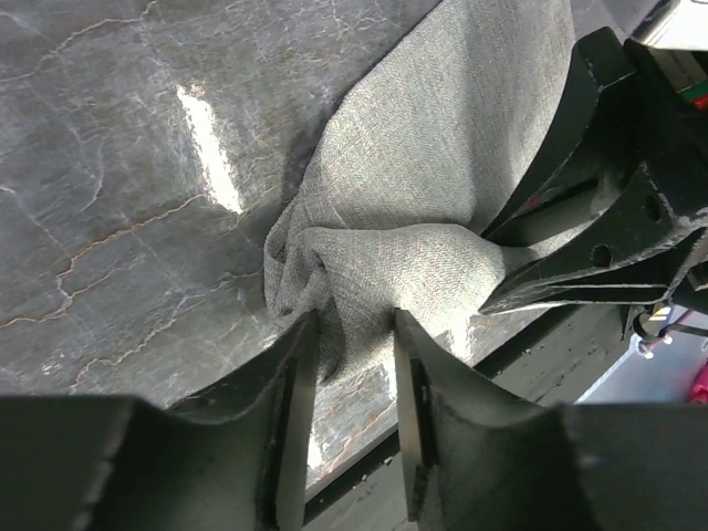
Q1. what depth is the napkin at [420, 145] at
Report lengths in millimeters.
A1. about 186 millimeters

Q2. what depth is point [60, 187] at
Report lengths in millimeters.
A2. about 116 millimeters

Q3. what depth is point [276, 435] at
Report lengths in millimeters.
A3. about 66 millimeters

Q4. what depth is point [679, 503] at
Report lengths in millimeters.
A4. about 29 millimeters

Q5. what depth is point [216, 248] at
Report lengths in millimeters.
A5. about 148 millimeters

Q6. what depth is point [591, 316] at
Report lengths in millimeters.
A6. about 365 millimeters

